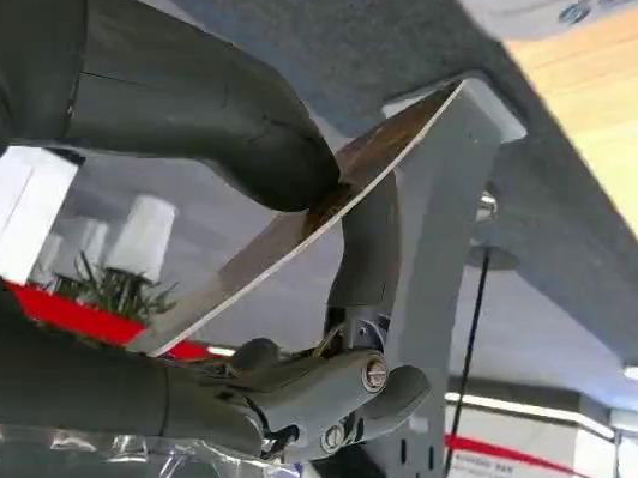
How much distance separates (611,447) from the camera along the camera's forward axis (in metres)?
4.63

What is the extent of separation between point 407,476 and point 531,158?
1078 mm

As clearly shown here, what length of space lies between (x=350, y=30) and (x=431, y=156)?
388mm

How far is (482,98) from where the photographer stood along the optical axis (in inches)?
54.71

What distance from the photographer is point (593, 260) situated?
2.24 metres

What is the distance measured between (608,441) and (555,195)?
12.901 feet

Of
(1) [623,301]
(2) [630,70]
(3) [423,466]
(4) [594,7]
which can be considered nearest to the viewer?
(4) [594,7]

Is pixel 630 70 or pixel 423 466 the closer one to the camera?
pixel 630 70

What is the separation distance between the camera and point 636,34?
0.20 metres

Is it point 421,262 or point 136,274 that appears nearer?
point 421,262

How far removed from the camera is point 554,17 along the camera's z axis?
0.545 feet

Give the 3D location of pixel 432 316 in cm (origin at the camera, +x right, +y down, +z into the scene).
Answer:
(27.8, 19.2, 126.9)

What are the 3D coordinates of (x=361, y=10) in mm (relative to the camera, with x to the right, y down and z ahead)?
(104, -559, 1282)

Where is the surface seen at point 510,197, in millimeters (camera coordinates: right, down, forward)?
(706, -154, 1919)

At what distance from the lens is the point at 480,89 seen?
4.480ft

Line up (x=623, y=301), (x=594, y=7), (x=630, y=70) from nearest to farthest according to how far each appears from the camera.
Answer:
1. (x=594, y=7)
2. (x=630, y=70)
3. (x=623, y=301)

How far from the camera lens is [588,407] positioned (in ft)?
15.63

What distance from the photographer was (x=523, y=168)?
1.72 m

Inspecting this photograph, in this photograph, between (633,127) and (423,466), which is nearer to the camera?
(633,127)

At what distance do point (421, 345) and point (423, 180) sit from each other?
430 mm

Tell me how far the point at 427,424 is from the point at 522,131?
85.6 cm

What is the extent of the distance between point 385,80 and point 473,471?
14.025ft

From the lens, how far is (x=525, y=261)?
242.0cm
